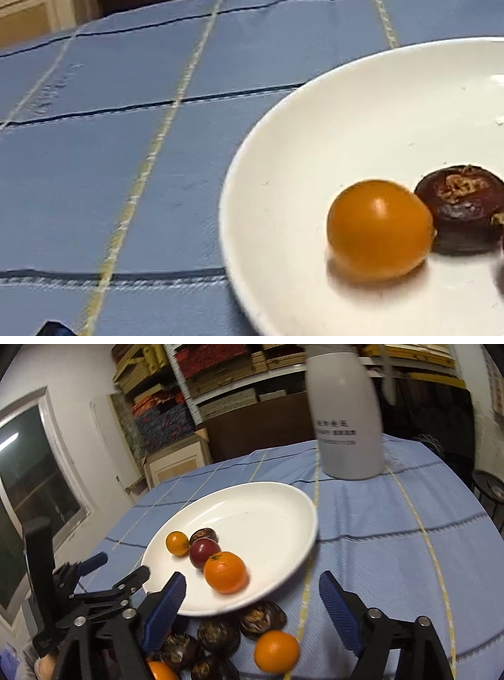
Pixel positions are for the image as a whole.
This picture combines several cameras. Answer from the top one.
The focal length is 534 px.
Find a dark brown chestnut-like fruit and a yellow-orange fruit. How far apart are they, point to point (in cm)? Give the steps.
Dark brown chestnut-like fruit: at (463, 198), depth ~ 19.9 cm
Yellow-orange fruit: at (378, 229), depth ~ 18.2 cm
Offset in the image plane ~ 3.8 cm
Depth offset = 19.9 - 18.2 = 1.7 cm
Distance = sqrt(offset in the image plane**2 + depth offset**2) = sqrt(3.8**2 + 1.7**2) = 4.2 cm
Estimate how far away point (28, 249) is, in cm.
26.3
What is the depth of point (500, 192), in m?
0.20
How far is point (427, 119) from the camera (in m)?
0.28
